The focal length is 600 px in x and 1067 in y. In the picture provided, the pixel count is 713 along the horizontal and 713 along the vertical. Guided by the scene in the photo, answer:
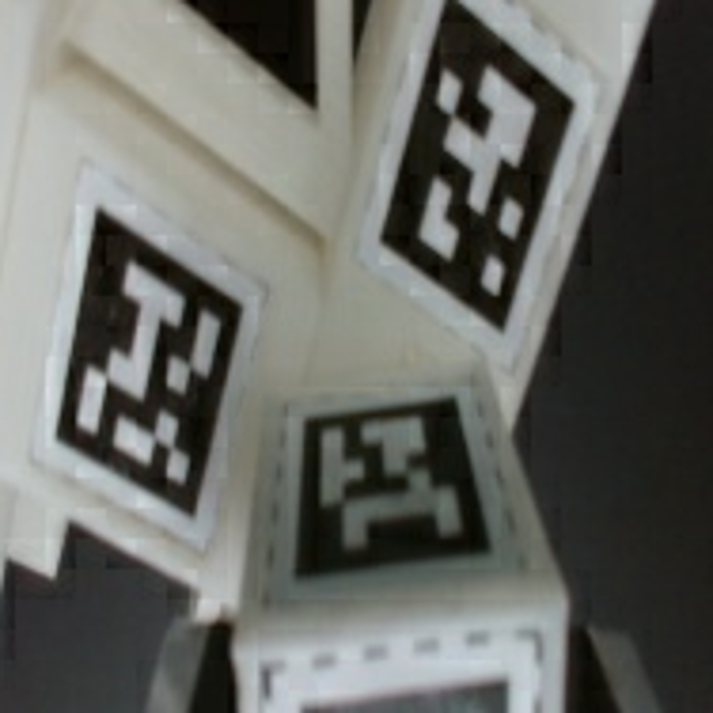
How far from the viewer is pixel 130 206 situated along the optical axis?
81mm

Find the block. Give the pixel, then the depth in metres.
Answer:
(388, 494), 0.068 metres

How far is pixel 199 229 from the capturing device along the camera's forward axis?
0.083 meters

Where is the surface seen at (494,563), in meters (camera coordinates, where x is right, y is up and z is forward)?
(0.014, -0.012, 0.061)

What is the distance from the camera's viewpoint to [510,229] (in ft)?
0.283

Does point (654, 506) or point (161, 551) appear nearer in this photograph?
point (161, 551)

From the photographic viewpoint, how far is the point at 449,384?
0.088 m

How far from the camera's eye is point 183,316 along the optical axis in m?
0.085

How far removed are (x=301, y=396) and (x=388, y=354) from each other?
0.013 m

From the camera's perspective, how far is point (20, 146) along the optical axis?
78mm

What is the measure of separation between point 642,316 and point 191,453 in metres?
0.119

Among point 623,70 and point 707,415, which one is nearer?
point 623,70

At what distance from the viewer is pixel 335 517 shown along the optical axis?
0.066m

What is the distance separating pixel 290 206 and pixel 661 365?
0.374 feet

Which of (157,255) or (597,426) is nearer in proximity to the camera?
(157,255)

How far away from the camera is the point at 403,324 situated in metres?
0.088

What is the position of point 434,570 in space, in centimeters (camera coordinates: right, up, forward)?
(0.8, -1.2, 6.1)
